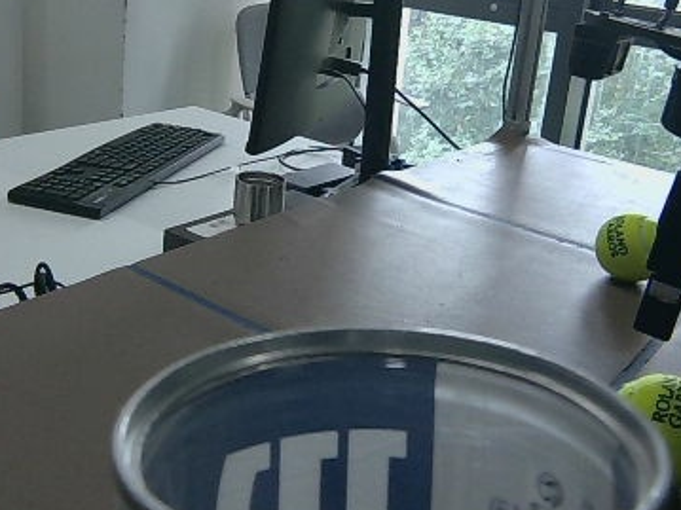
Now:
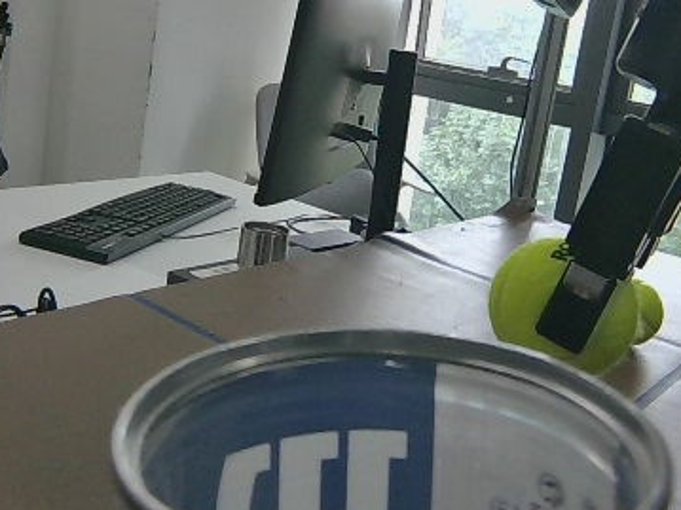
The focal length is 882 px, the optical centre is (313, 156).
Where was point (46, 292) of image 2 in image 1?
[42, 267]
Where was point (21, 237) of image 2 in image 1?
[10, 196]
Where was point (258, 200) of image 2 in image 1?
[251, 147]
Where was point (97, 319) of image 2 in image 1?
[98, 298]
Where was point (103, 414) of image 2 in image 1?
[106, 407]
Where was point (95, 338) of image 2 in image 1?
[98, 321]
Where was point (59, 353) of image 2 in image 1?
[63, 342]
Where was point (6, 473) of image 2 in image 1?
[21, 488]
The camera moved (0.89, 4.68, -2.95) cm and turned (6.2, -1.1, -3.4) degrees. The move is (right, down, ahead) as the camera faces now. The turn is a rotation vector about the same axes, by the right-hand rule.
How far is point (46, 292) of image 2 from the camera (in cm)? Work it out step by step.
In image 1: (42, 267)
Lens distortion: small
With the camera's turn undone = (42, 267) rotated by (-6.2, 1.1, 3.4) degrees = (47, 349)
Disparity in y = 349 - 292 = 57 px
Pixels from centre = 349 - 156 = 193 px
Depth = (focal length * move down - pixels from centre * move ahead) / disparity = (882 * 4.68 - 193 * (-2.95)) / 57 = (4127.76 - (-569.35)) / 57 = 4697.11 / 57 = 82.4 cm
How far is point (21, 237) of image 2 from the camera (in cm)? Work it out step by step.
In image 1: (10, 196)
Lens distortion: small
With the camera's turn undone = (10, 196) rotated by (-6.2, 1.1, 3.4) degrees = (21, 274)
Disparity in y = 274 - 237 = 37 px
Pixels from centre = 274 - 156 = 118 px
Depth = (focal length * move down - pixels from centre * move ahead) / disparity = (882 * 4.68 - 118 * (-2.95)) / 37 = (4127.76 - (-348.1)) / 37 = 4475.86 / 37 = 121.0 cm
